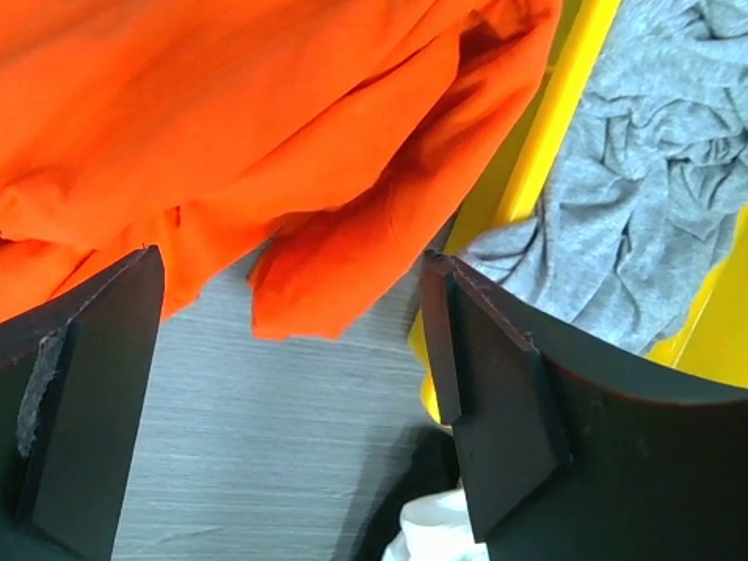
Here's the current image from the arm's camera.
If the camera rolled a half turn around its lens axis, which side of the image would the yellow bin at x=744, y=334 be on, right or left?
Left
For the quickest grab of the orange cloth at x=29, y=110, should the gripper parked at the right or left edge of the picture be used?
Left
